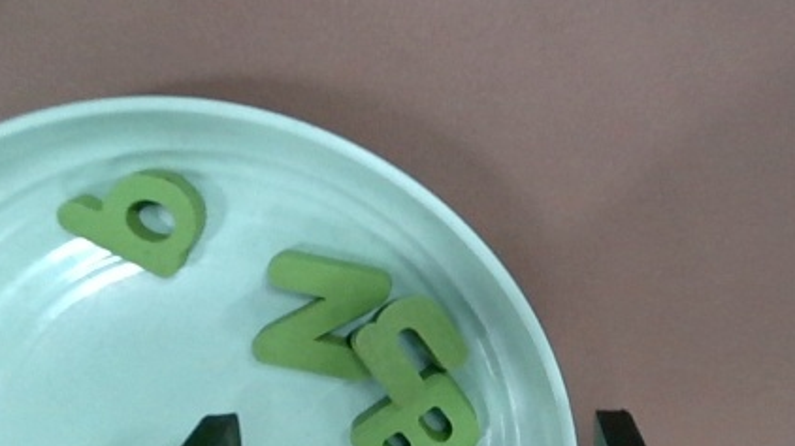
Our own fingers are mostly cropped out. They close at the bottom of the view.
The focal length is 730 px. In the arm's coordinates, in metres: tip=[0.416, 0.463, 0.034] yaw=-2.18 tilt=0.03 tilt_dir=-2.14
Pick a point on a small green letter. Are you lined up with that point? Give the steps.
Small green letter: at (110, 223)
Going straight down, the gripper lands at: (422, 385)
Error right in the image ≈ -0.078 m
Error up in the image ≈ 0.045 m
Image right, in the arm's axes = (cos(yaw), sin(yaw)) = (cos(-2.18), sin(-2.18)) = (-0.572, -0.820)
Image up, in the arm's axes = (-sin(yaw), cos(yaw)) = (0.820, -0.572)
Move = error right × image right + error up × image up = -0.078 × (-0.572, -0.820) + 0.045 × (0.820, -0.572) = (0.082, 0.038) m
New position = tip + move = (0.416, 0.463) + (0.082, 0.038) = (0.498, 0.501) m
Distance to move = √(0.082² + 0.038²) = 0.090 m
Lined up (within 0.02 m)? 0.090 ≥ 0.02, so no
